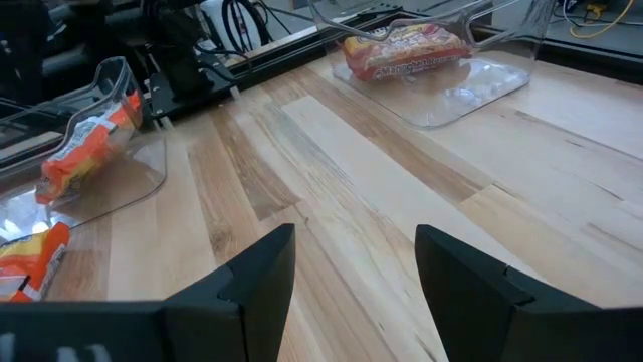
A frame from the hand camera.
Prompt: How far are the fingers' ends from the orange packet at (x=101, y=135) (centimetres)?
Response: roughly 32.1 centimetres

